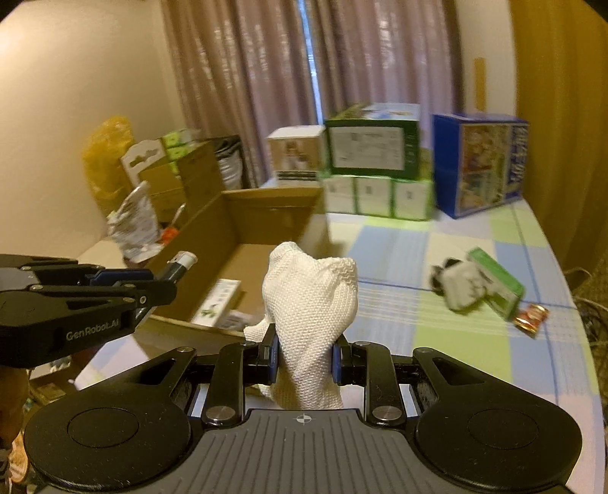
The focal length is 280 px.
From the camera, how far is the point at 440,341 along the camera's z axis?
35.6cm

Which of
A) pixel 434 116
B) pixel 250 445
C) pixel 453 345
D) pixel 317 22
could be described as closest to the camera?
pixel 250 445

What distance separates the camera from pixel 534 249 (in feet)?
1.502

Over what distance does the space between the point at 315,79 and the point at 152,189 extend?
3.482 feet

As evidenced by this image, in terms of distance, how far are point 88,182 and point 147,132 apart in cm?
59.7

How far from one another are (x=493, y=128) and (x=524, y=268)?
1.033 ft

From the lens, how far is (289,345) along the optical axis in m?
0.117

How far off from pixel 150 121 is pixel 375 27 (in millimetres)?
1609

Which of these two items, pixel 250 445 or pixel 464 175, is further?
pixel 464 175

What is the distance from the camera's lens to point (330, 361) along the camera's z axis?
11.5 cm

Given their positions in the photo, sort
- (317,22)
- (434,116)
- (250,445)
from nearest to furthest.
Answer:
1. (250,445)
2. (434,116)
3. (317,22)

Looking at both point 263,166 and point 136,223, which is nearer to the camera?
point 136,223

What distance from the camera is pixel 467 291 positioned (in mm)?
374

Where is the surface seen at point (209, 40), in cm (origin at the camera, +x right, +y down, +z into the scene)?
(-61.1, -147.4, 137.5)

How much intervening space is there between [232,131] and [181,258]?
1842mm

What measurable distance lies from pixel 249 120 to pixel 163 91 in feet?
2.690

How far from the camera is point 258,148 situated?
175.1 cm

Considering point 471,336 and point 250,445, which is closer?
point 250,445

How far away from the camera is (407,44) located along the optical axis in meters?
1.095

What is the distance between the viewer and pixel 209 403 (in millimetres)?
61

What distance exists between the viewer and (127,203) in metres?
1.081

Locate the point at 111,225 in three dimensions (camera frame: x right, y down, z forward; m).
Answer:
(-0.853, -0.168, 1.055)

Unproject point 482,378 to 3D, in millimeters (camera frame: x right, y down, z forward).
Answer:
(51, 33, 64)
